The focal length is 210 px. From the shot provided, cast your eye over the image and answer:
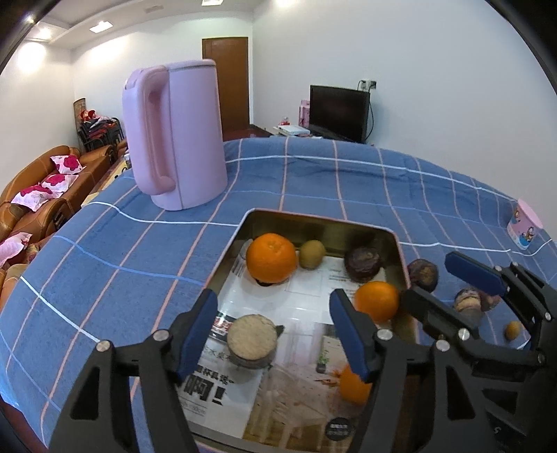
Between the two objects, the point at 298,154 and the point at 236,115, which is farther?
the point at 236,115

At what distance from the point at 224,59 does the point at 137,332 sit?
14.514 feet

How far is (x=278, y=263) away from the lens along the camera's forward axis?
7.05 inches

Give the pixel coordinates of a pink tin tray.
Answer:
(322,227)

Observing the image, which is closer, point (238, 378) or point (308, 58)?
point (238, 378)

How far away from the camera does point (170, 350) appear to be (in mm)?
68

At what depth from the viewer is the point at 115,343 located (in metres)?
0.13

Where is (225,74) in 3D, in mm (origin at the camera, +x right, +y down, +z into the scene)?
(-892, -3077, 3057)

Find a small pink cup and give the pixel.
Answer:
(524,227)

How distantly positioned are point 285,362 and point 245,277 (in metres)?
0.09

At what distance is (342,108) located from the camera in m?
1.44

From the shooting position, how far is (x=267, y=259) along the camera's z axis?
0.583 feet

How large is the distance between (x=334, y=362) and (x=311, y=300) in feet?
0.20

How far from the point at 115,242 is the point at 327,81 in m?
2.25

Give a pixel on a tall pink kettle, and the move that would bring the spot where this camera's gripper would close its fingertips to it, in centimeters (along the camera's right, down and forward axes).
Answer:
[174, 136], offset (-12.5, -16.5, 9.9)

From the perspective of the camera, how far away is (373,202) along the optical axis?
1.028ft

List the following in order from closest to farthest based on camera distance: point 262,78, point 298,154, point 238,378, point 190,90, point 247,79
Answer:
1. point 238,378
2. point 190,90
3. point 298,154
4. point 262,78
5. point 247,79

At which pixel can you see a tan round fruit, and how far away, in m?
(251,336), 0.126 m

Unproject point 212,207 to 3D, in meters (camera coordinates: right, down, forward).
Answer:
(-0.088, -0.045, 0.300)

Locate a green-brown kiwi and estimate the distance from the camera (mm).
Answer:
(312,249), 200 mm

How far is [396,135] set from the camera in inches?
48.05

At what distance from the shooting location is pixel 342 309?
95mm

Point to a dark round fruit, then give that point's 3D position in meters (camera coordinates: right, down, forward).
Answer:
(362, 260), at (0.085, 0.021, 0.188)
